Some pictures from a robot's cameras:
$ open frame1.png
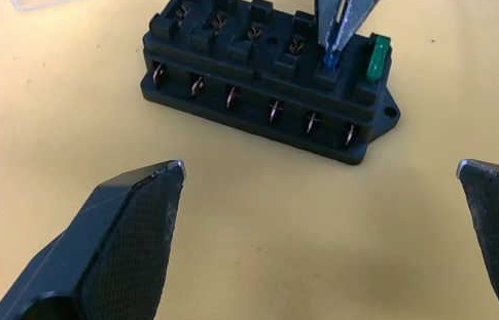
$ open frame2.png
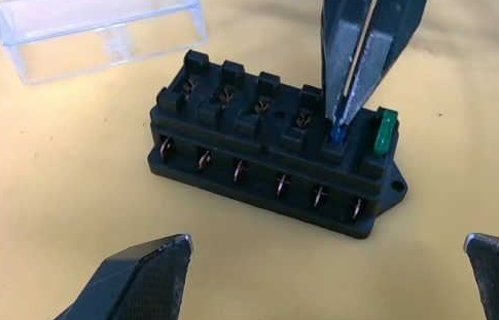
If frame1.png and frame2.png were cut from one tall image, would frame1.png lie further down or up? down
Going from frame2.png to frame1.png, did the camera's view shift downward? yes
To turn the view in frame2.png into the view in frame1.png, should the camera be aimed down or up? down
